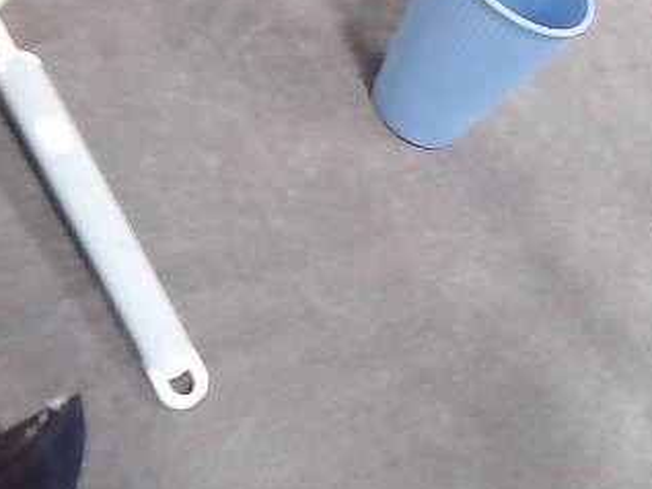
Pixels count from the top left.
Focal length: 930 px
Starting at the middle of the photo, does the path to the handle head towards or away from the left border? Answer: Towards.
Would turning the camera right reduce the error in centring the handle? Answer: No.
